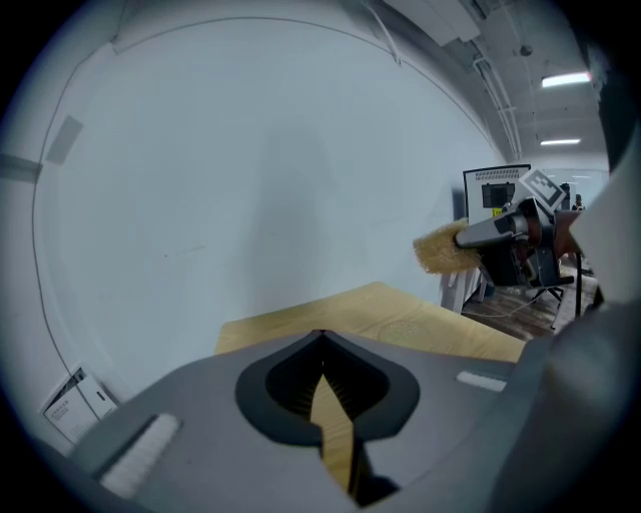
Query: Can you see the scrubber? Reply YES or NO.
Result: YES.
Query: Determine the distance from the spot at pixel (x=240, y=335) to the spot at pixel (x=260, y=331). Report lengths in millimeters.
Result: 57
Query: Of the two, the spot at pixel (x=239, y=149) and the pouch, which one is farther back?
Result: Not in this picture.
